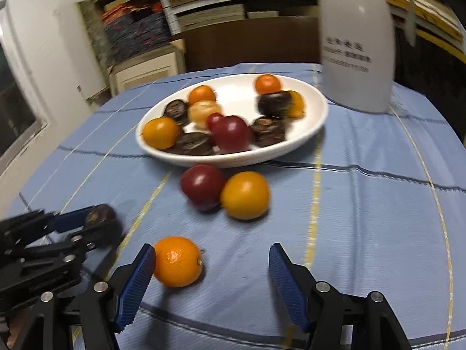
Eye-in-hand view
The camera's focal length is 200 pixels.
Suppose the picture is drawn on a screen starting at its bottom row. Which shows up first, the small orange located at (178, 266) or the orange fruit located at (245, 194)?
the small orange
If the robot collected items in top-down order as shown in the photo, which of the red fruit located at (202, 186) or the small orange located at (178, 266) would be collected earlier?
the red fruit
